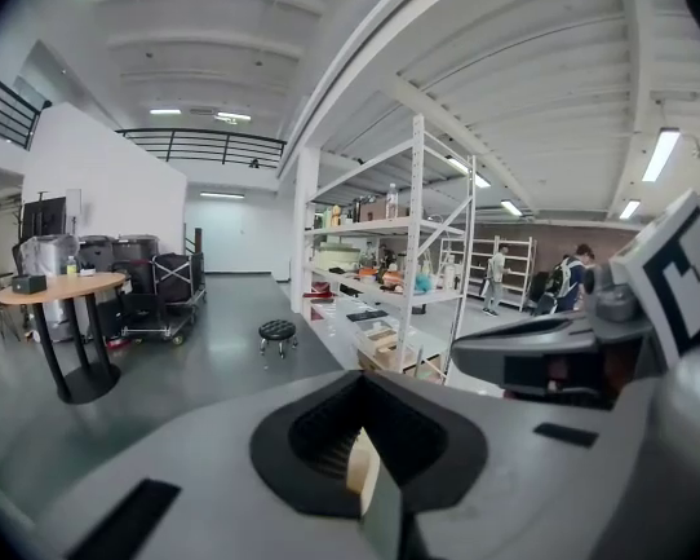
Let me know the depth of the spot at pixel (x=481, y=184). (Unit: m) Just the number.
2.519
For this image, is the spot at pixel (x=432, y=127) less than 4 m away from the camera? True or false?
True
